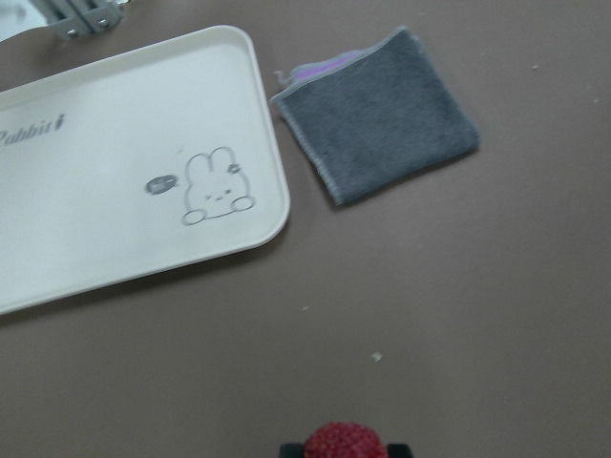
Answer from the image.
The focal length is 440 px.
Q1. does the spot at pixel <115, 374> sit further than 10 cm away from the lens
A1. Yes

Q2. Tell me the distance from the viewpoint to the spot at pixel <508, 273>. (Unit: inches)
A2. Maybe 11.8 in.

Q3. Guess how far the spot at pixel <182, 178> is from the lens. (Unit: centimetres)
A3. It's 36.7 cm away.

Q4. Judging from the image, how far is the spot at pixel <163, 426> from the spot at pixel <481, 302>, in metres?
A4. They're about 0.233 m apart.

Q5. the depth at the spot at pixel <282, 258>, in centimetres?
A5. It's about 33.1 cm away.

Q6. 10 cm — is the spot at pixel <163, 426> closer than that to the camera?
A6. No

